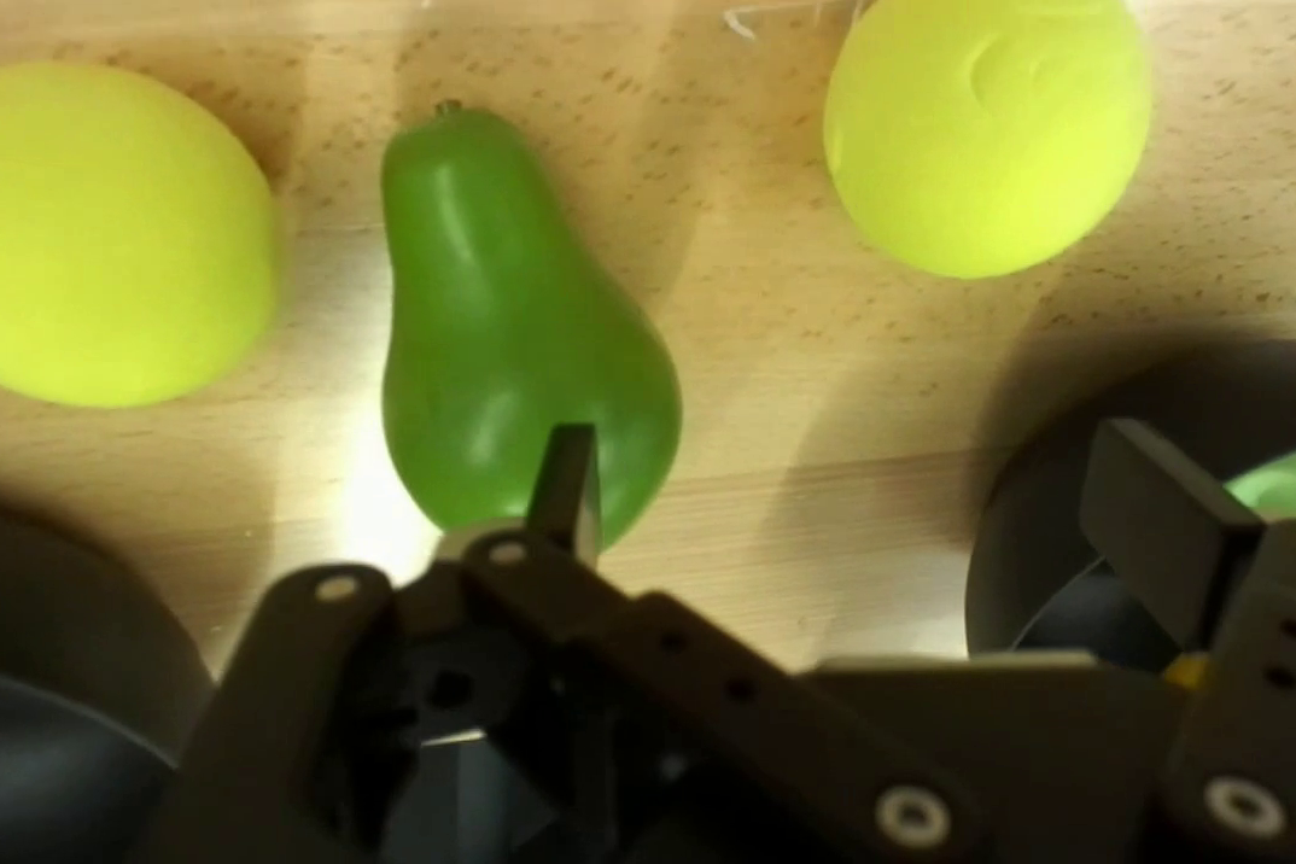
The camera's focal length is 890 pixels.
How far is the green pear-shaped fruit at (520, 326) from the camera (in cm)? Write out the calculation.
True size ≈ 5.0 cm
Edges: (391, 327), (651, 326)
Size in the image = √((651 - 391)² + (327 - 326)²) = 260 px
Distance = focal length · true size / size in the image = 890 · 5.0 / 260 = 17.1 cm
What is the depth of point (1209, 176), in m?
0.219
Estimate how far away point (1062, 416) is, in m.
0.256
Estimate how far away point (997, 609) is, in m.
0.243
